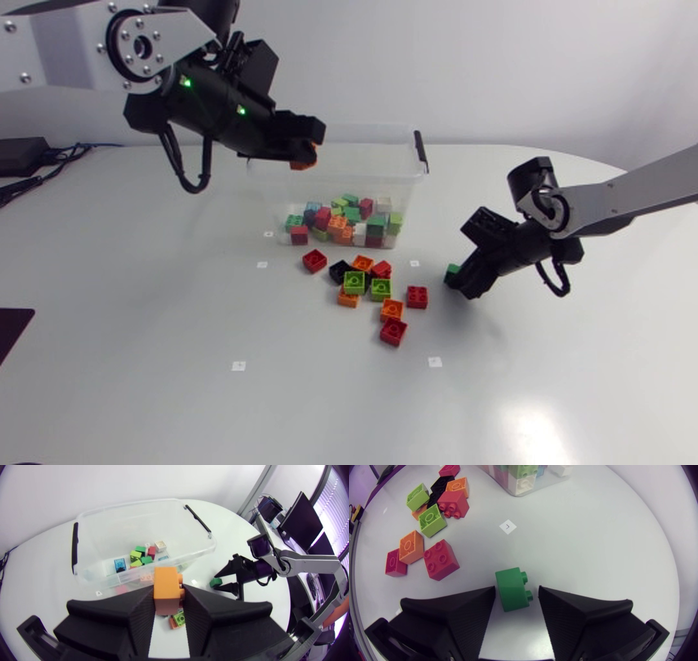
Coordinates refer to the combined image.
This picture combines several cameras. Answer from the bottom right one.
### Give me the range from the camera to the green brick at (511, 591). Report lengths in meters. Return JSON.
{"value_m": 0.089}

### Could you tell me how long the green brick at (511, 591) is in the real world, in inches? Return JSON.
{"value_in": 1.2}

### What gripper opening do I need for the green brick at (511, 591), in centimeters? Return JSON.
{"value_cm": 1.9}

